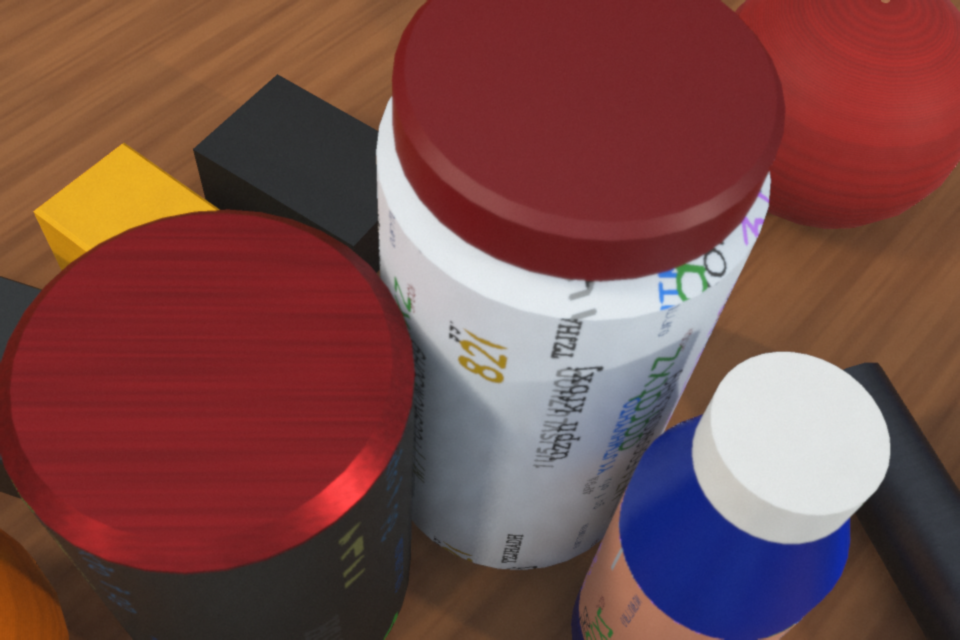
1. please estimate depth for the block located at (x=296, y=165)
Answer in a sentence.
The distance from the camera to the block located at (x=296, y=165) is 319 millimeters.
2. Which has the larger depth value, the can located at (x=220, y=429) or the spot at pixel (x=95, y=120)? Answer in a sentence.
For the can located at (x=220, y=429) versus the spot at pixel (x=95, y=120), the deeper object is the spot at pixel (x=95, y=120).
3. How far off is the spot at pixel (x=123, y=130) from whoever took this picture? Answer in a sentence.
Looking through the camera, the spot at pixel (x=123, y=130) is about 355 millimeters away.
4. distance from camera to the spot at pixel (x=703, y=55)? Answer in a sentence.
The spot at pixel (x=703, y=55) sits 177 millimeters from the camera.
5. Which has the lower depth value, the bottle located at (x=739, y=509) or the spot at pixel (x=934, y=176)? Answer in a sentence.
Between the bottle located at (x=739, y=509) and the spot at pixel (x=934, y=176), the one closer to the camera is the bottle located at (x=739, y=509).
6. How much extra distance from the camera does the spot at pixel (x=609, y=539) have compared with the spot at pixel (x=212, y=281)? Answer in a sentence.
Along the depth axis, the spot at pixel (x=609, y=539) lies beyond the spot at pixel (x=212, y=281) by 31 millimeters.
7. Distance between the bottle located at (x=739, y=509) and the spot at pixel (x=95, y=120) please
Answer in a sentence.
A straight line from the bottle located at (x=739, y=509) to the spot at pixel (x=95, y=120) would be 271 millimeters long.
